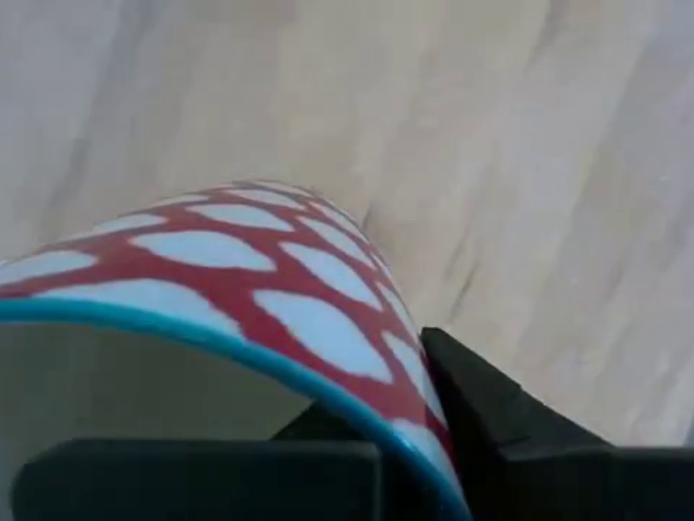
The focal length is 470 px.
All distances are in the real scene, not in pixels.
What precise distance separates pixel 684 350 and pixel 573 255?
3.02 inches

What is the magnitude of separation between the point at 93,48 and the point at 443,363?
0.20m

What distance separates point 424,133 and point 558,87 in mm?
65

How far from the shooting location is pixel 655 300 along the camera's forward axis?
0.730ft

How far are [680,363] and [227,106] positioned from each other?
0.25 metres

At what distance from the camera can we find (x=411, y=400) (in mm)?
62

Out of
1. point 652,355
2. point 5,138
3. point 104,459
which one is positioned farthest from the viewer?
point 652,355

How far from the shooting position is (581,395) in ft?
0.73

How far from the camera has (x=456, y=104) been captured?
207 millimetres

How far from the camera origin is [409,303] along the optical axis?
21.3cm

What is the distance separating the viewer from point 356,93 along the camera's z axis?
20.3 centimetres

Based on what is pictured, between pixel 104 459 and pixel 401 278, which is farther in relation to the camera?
pixel 401 278

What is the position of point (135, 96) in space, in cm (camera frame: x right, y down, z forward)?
(-8.9, -6.9, 19.6)

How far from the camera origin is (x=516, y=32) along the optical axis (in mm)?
207

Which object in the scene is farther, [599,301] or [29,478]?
[599,301]

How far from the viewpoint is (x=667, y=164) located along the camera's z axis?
21.7 centimetres

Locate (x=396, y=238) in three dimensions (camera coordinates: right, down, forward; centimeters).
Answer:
(2.2, -1.0, 21.0)
